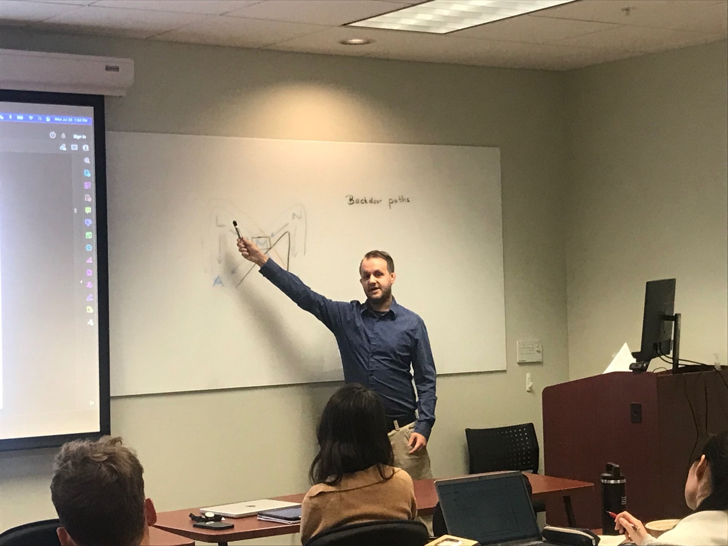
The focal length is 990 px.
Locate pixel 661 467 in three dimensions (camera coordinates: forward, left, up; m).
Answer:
(4.02, -1.21, -0.79)

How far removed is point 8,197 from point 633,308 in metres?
3.47

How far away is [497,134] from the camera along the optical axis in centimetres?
588

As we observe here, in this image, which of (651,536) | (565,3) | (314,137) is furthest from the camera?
(314,137)

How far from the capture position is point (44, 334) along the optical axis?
451cm

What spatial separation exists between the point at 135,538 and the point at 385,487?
1.28 metres

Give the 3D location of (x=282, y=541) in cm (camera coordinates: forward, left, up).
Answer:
(521, 43, -142)

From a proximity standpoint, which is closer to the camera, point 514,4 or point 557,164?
point 514,4

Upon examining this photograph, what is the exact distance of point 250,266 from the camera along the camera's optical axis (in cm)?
506

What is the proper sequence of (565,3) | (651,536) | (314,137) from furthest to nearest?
(314,137) > (565,3) > (651,536)

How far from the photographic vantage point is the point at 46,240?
451 centimetres

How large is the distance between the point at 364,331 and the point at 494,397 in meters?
1.19

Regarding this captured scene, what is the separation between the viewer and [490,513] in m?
2.91

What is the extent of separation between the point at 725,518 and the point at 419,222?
3.26 metres

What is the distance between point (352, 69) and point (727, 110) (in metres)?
1.99

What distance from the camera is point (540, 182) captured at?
6.06 metres

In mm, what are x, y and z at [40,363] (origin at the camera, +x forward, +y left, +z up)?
(4496, 1470, -413)

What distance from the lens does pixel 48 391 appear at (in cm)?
451

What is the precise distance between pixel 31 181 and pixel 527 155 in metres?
2.95

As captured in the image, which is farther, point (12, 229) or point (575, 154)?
point (575, 154)

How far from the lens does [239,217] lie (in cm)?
504

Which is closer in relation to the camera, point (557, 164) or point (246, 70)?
point (246, 70)

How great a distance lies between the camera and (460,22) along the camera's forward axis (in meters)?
4.76
